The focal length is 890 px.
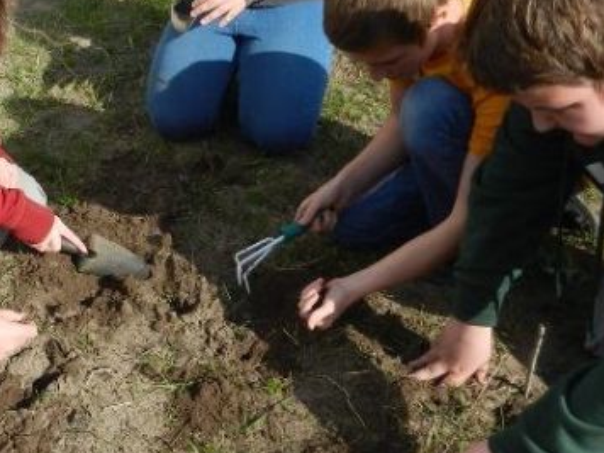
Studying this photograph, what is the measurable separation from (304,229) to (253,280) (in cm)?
25

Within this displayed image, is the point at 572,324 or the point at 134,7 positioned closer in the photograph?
the point at 572,324

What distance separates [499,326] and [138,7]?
2742 millimetres

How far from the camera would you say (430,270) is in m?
2.82

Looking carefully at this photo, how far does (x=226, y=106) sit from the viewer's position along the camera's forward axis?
3.97 meters

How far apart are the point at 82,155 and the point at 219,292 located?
107 cm

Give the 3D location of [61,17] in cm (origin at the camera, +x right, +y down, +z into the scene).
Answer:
(-126, -111, 460)

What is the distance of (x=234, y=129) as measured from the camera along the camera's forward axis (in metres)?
3.89

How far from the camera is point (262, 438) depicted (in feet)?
8.39

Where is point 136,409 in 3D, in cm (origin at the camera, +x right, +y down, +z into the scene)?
(-49, 55, 261)

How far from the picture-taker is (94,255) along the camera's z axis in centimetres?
298

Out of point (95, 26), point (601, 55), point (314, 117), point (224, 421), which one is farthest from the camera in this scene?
point (95, 26)

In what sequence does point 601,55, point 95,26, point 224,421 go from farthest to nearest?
point 95,26
point 224,421
point 601,55

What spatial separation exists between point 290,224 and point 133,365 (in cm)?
73

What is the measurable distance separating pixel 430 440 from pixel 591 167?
2.80ft

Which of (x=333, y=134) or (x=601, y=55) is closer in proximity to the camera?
(x=601, y=55)

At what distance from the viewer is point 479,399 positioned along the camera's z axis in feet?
8.85

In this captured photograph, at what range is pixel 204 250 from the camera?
3.19 metres

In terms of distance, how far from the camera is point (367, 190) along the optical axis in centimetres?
321

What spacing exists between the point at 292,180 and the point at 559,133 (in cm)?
147

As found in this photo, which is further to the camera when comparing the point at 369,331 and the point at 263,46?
the point at 263,46

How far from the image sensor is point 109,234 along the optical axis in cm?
322

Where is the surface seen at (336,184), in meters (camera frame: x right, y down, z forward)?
(0.11, -0.15, 3.11)
